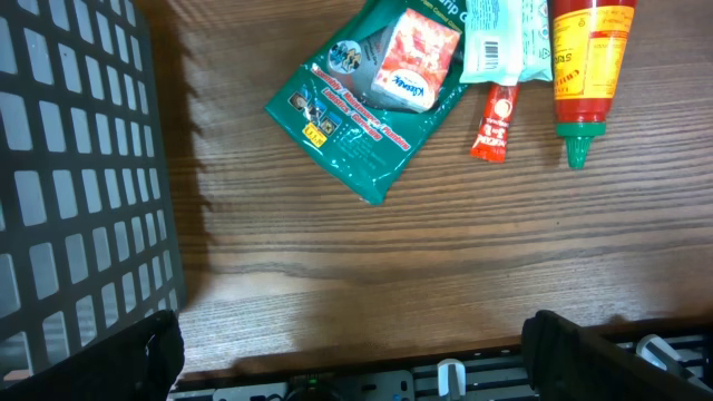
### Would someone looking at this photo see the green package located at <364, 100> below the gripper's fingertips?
no

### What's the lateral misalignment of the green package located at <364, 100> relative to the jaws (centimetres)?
0.7 centimetres to the right

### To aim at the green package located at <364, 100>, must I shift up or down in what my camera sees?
up

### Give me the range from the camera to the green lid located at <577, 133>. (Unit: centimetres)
approx. 32.3 centimetres

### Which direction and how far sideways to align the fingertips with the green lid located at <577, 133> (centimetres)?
19.8 centimetres to the right

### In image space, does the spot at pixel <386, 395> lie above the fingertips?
no

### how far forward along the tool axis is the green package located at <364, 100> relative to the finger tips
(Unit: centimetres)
approx. 26.2 centimetres

